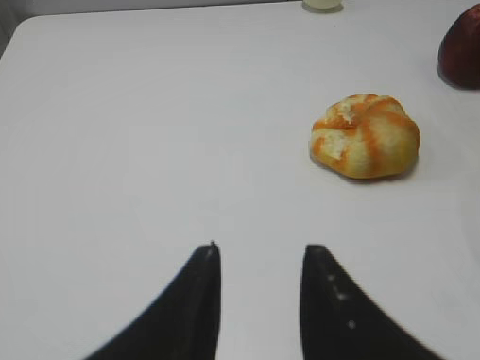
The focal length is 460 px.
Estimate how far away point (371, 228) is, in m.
0.38
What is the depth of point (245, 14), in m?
0.63
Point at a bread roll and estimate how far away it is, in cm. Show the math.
Location: (366, 135)
Opposite edges: (311, 137), (420, 137)
Apparent size = 420 - 311 = 109 px
Real size: about 9.3 cm
Depth = focal length * real size / apparent size = 460 * 9.3 / 109 = 39.2 cm
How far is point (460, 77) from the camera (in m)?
0.49
